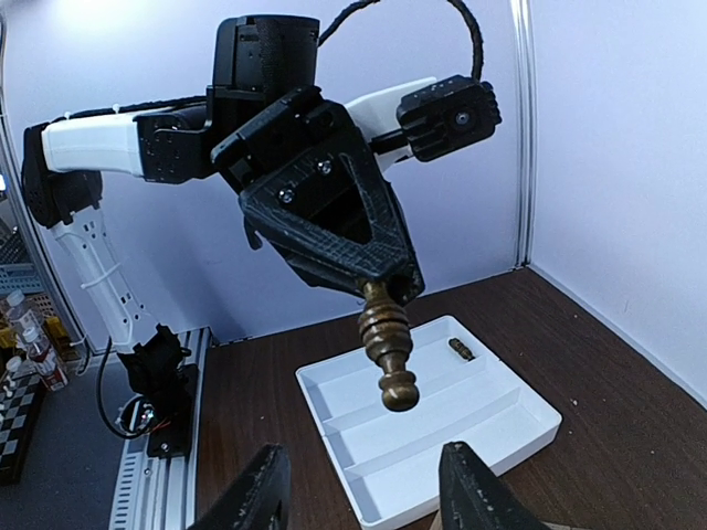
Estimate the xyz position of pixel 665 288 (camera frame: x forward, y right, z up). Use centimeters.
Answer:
(45.8, 48.8, -4.2)

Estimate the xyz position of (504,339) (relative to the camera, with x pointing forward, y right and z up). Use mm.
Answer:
(592, 245, -130)

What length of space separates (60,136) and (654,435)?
79.7 cm

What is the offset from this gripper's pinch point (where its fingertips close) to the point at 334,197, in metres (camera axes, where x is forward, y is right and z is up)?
(0.081, -0.013, 0.085)

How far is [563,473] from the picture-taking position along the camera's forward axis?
0.354 meters

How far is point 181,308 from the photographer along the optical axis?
697 mm

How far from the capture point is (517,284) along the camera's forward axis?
2.410 feet

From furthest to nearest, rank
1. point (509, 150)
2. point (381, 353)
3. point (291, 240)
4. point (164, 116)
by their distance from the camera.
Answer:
point (509, 150), point (164, 116), point (291, 240), point (381, 353)

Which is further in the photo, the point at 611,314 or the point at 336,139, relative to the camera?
the point at 611,314

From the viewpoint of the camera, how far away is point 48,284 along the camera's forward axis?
0.586 m

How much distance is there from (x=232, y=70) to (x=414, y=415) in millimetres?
454

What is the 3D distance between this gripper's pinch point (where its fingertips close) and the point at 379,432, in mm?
405

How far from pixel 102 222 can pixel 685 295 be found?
830 mm

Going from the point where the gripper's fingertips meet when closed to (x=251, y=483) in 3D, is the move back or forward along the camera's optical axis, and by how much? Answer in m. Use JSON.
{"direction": "back", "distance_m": 0.022}

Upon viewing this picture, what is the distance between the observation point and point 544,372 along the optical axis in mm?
509

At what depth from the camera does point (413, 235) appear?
2.487 feet

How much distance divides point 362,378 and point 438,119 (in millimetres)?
450

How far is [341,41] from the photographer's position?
561 mm

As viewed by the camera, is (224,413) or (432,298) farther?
(432,298)

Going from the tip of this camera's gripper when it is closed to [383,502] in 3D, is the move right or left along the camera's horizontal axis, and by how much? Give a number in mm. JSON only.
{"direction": "right", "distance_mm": 27}

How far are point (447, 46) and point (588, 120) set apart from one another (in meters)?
0.291

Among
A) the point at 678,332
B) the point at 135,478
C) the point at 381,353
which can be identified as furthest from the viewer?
the point at 678,332

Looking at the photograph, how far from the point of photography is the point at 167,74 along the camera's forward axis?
52.8 centimetres

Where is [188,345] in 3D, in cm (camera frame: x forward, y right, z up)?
(67.6, -33.6, -16.3)

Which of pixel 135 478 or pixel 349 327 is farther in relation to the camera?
pixel 349 327

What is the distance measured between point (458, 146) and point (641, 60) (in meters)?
0.488

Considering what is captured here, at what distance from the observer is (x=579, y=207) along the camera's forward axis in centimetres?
63.3
